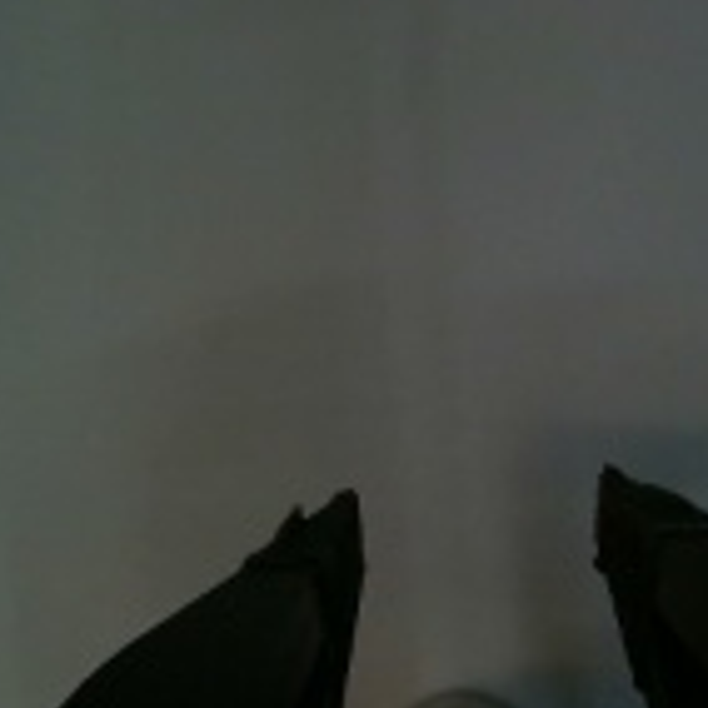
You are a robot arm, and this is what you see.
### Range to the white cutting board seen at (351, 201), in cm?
22.0 cm.

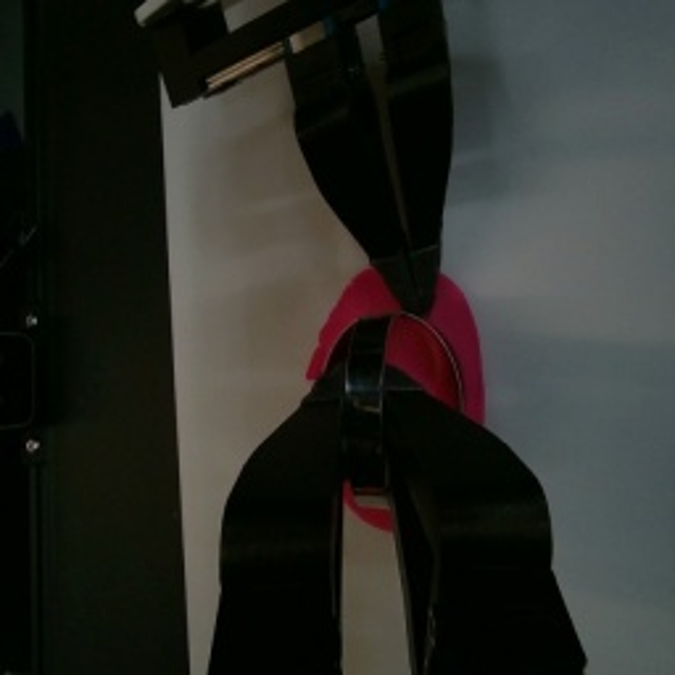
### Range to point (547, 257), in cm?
17.8 cm.

